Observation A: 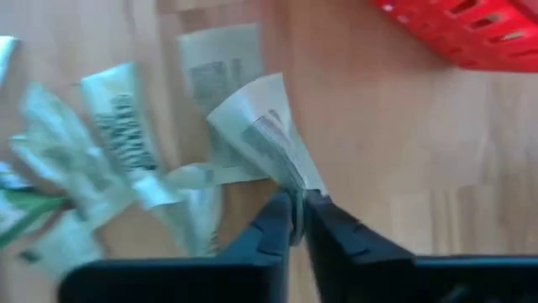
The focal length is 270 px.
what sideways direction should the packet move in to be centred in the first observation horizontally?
Right.
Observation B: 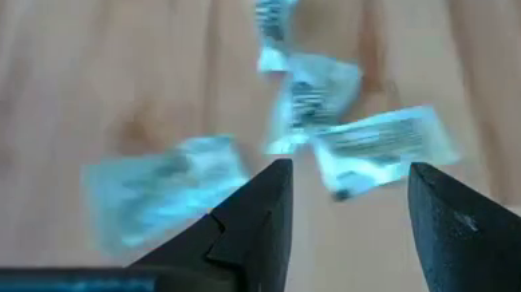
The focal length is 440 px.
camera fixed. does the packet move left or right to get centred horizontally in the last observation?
Left.
